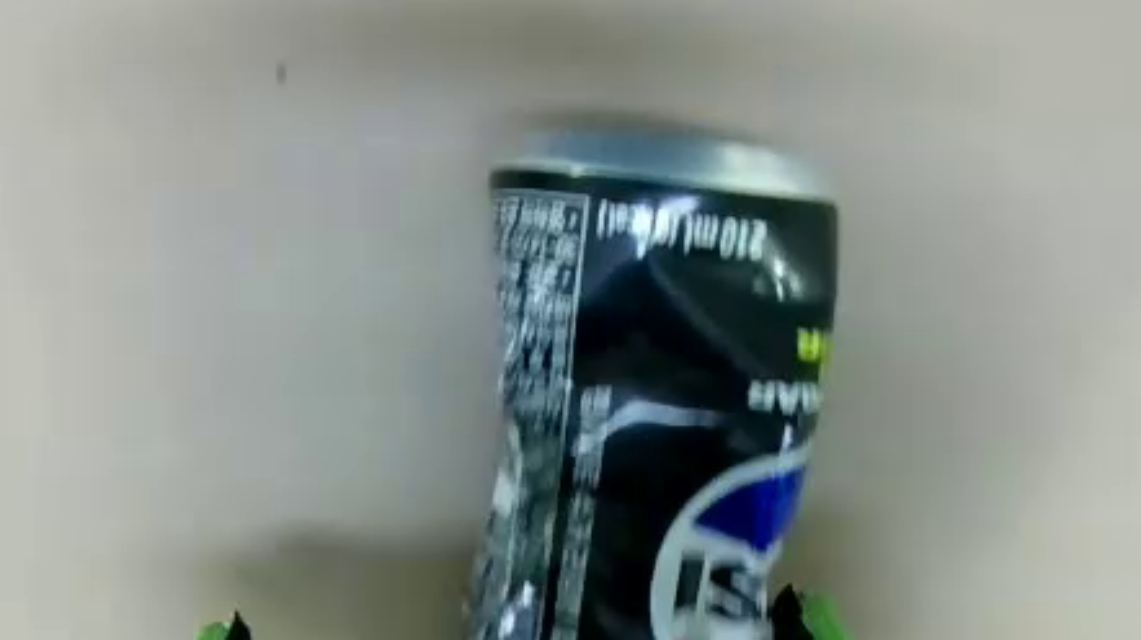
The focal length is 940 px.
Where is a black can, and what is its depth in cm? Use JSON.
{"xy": [669, 259], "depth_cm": 11.4}
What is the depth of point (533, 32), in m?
0.155
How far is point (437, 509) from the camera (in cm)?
17.3
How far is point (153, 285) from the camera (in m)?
0.168
